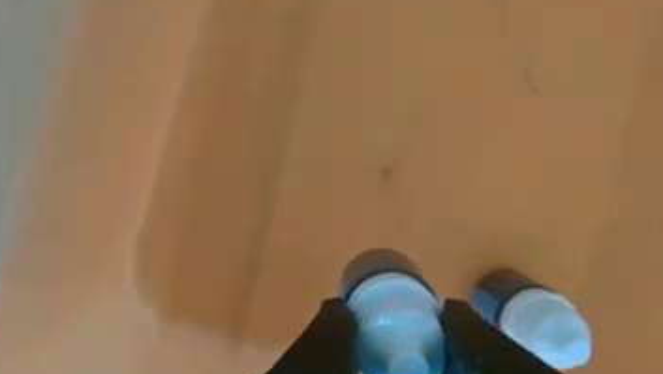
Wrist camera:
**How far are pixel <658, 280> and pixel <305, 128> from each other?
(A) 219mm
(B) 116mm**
(B)

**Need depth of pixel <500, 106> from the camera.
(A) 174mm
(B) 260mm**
(A)

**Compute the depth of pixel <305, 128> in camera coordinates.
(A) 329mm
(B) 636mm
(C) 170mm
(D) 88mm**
(C)

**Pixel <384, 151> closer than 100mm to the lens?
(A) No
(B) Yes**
(A)

